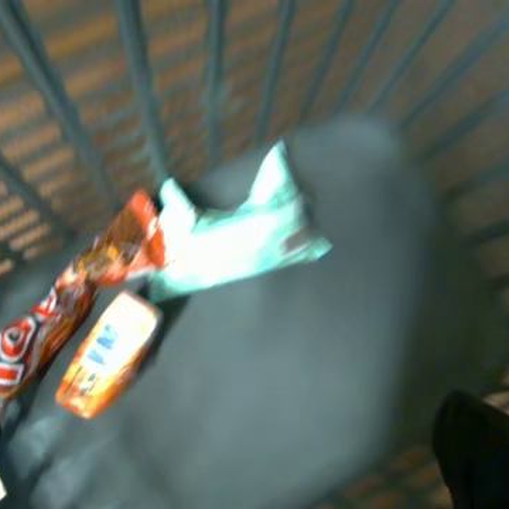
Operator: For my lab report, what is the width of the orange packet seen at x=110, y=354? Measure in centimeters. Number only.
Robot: 3.5
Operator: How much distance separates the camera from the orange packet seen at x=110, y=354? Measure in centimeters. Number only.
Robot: 26.9
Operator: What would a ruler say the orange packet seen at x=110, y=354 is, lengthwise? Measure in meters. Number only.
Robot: 0.074
